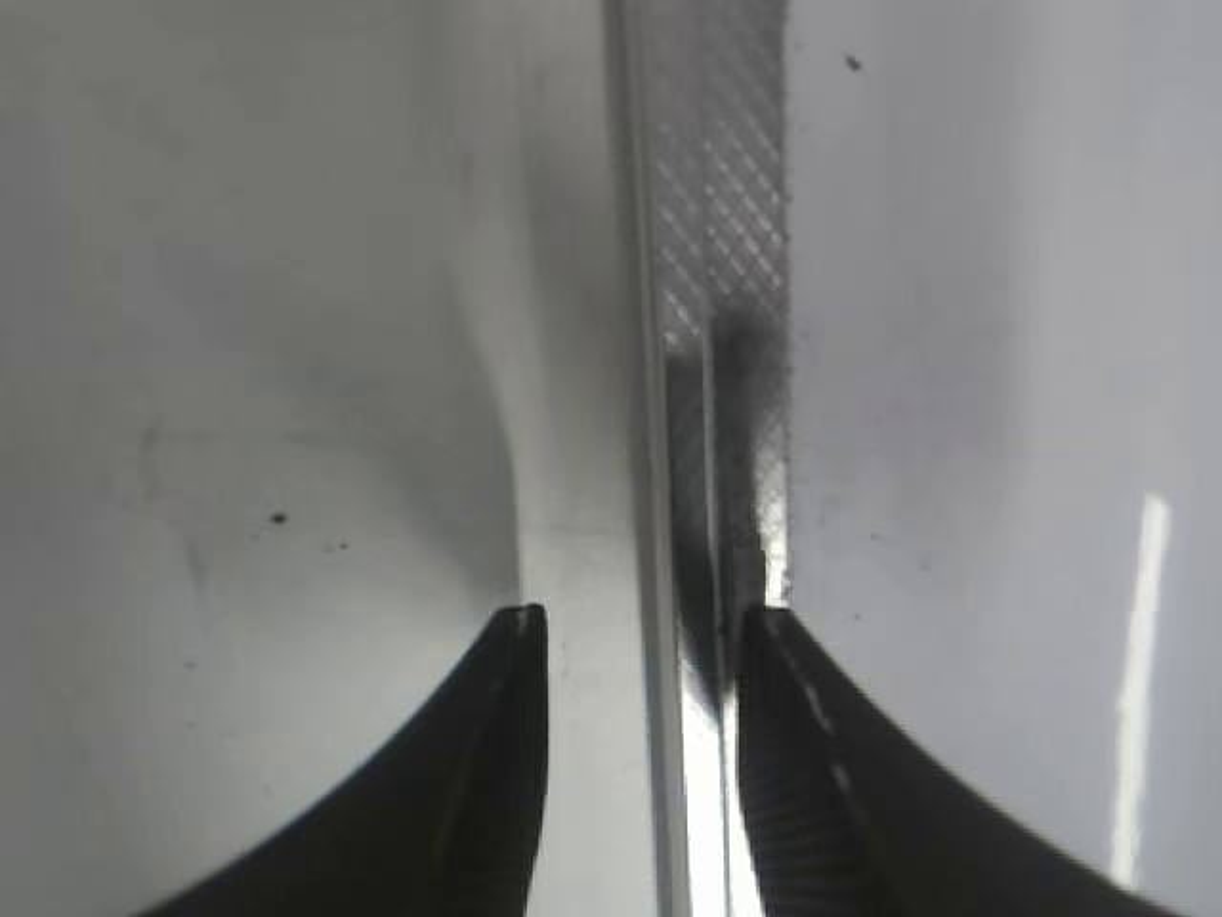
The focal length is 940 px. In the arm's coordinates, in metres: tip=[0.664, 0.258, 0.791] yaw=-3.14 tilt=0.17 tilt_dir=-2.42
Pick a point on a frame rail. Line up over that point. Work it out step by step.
Frame rail: at (716, 285)
Where the gripper would land: (626, 681)
Offset right in the picture ≈ 0.010 m
Offset up in the picture ≈ 0.053 m
Picture right, in the arm's axes = (cos(yaw), sin(yaw)) = (cos(-3.14), sin(-3.14)) = (-1.000, -0.002)
Picture up, in the arm's axes = (-sin(yaw), cos(yaw)) = (0.002, -1.000)
Move = offset right · picture right + offset up · picture up = 0.010 · (-1.000, -0.002) + 0.053 · (0.002, -1.000) = (-0.010, -0.053) m
Target = tip + move = (0.664, 0.258) + (-0.010, -0.053) = (0.654, 0.205) m
Length of the move = √((-0.010)² + (-0.053)²) = 0.054 m
Lined up already (within 0.02 m)? 0.054 ≥ 0.02, so no
